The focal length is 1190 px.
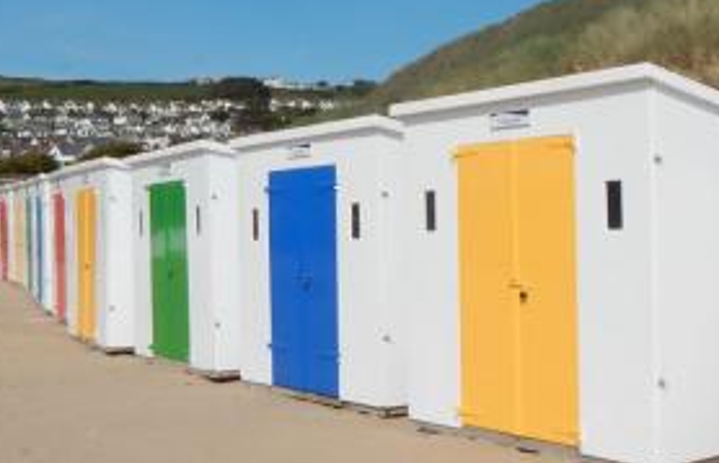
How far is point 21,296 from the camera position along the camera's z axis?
2655 cm

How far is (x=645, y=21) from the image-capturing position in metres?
20.6

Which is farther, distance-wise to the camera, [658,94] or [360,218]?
[360,218]

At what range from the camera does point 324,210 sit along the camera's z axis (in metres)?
10.2

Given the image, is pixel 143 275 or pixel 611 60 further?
pixel 611 60

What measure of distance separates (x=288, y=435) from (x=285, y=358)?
2.00 meters

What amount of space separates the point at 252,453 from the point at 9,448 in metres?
2.00

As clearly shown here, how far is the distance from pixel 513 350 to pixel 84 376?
270 inches

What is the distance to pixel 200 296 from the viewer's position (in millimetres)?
12826

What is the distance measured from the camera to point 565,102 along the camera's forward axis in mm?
7433

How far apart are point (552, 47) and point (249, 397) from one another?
16.1 metres

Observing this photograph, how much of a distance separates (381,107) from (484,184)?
2839 centimetres

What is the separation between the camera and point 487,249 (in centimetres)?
811

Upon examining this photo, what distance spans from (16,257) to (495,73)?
1277 centimetres

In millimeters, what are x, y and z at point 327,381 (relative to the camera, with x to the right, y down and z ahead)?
(-265, 1292, 10391)

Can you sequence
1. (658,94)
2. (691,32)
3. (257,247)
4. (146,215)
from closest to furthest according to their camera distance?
(658,94)
(257,247)
(146,215)
(691,32)

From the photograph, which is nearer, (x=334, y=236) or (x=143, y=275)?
(x=334, y=236)

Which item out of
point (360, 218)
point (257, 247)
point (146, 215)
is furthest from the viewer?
point (146, 215)

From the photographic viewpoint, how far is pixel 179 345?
44.6 feet

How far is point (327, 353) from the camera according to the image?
10.3 meters

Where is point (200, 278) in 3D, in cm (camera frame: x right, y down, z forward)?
(-163, 49, 1275)

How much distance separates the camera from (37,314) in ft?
72.3

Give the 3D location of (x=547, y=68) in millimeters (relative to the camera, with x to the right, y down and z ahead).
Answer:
(3562, -3097, 22405)
